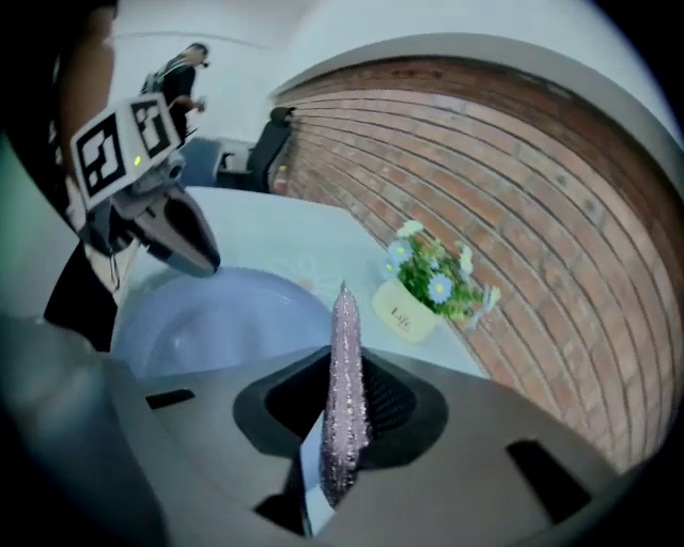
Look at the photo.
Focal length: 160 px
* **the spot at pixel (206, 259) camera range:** 15 centimeters
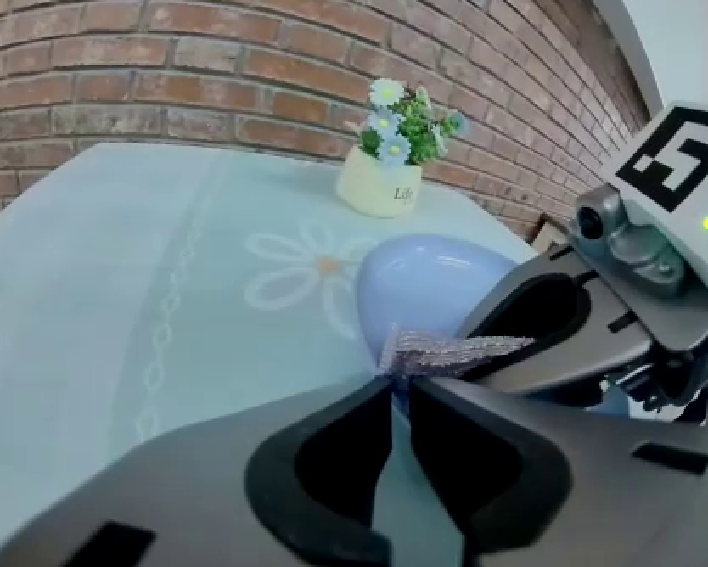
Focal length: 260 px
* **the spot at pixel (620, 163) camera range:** 8 centimeters
